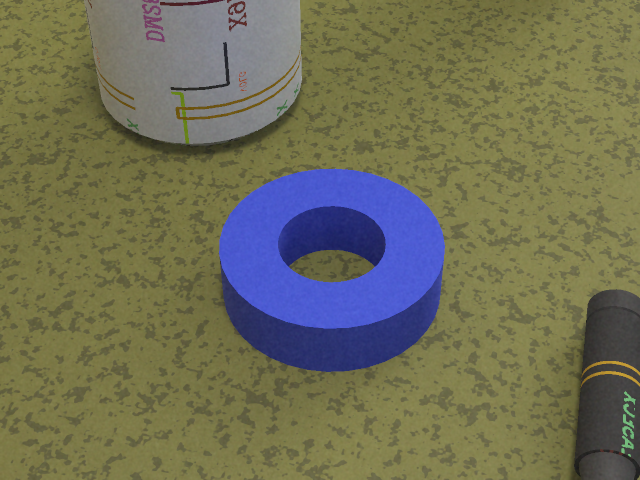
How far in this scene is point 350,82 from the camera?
419mm

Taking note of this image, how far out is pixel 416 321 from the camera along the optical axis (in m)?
0.322

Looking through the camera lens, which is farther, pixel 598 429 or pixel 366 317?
pixel 366 317

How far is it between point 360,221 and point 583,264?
0.236 ft

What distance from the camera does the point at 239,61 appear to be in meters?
0.366

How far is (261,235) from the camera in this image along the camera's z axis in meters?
0.335

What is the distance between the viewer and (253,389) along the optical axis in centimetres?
31.8

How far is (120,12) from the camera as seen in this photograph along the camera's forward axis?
1.162 feet

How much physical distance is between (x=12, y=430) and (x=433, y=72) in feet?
0.680

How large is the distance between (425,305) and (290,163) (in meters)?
0.089

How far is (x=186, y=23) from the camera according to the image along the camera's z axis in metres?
0.351

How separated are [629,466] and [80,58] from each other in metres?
0.259

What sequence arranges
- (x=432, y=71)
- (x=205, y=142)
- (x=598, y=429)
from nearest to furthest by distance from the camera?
(x=598, y=429) → (x=205, y=142) → (x=432, y=71)

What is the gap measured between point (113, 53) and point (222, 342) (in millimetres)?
108

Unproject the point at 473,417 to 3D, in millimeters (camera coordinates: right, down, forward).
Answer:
(42, 49, 310)

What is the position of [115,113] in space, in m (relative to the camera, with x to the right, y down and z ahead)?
(-0.072, -0.044, 0.392)

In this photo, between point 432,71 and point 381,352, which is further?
point 432,71

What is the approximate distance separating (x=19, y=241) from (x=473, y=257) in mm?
145

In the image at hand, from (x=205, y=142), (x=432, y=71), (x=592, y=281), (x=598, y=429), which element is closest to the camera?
(x=598, y=429)

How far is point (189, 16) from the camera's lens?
0.349 metres

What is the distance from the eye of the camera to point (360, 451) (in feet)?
0.992

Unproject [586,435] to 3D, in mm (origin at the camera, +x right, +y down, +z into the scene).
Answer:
(69, 50, 289)
